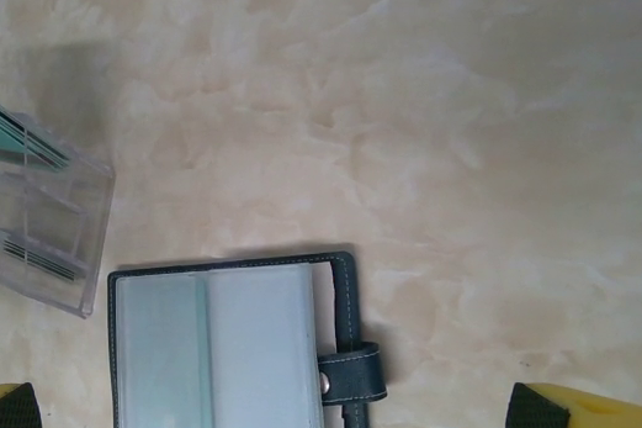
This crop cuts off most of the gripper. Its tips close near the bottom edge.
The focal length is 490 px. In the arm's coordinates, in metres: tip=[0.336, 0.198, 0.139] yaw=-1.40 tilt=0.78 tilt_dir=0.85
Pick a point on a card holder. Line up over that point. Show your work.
Card holder: at (234, 374)
Where the gripper would land: (436, 342)
Offset right in the image: about -0.095 m
Offset up in the image: about -0.019 m
Image right, in the arm's axes = (cos(yaw), sin(yaw)) = (cos(-1.40), sin(-1.40)) = (0.170, -0.985)
Image up, in the arm's axes = (-sin(yaw), cos(yaw)) = (0.985, 0.170)
Move = offset right * image right + offset up * image up = -0.095 * (0.170, -0.985) + (-0.019) * (0.985, 0.170) = (-0.035, 0.090) m
Goal = tip + move = (0.336, 0.198) + (-0.035, 0.090) = (0.301, 0.288) m
Length of the move = sqrt((-0.035)^2 + 0.090^2) = 0.097 m
Lined up to begin with (within 0.02 m)? 0.097 >= 0.02, so no
